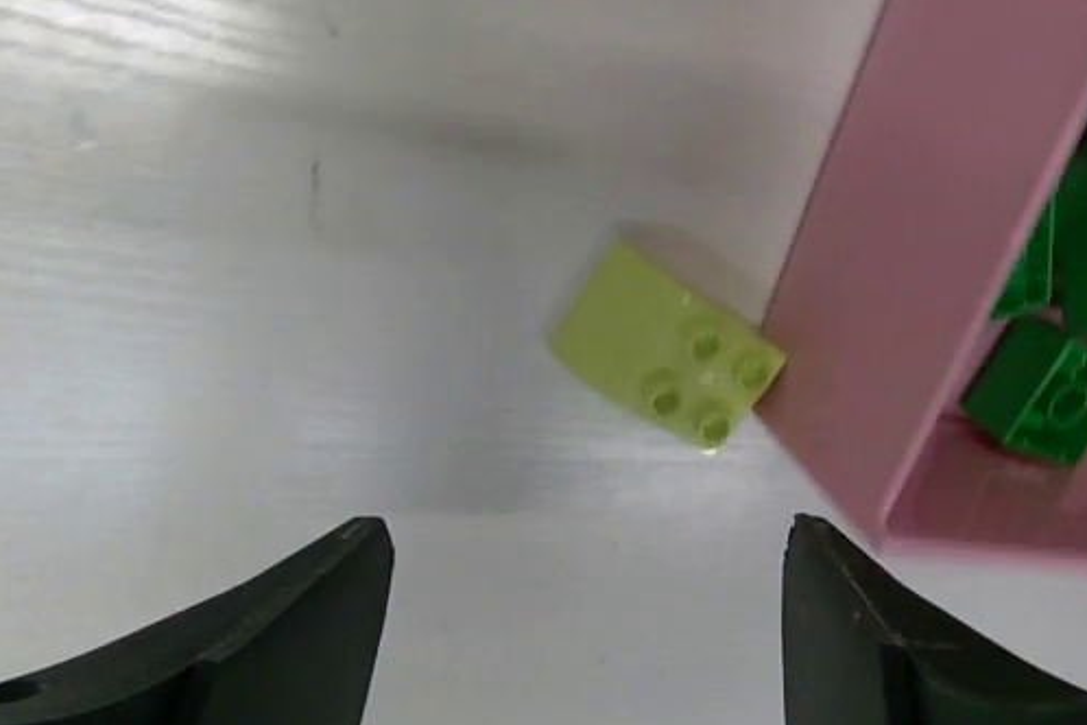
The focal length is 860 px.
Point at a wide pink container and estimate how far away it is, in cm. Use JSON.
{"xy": [1011, 12], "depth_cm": 15.5}
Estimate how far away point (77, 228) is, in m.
0.174
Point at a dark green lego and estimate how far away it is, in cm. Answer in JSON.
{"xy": [1046, 394], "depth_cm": 23.3}
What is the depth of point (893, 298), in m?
0.175
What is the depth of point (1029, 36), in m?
0.150
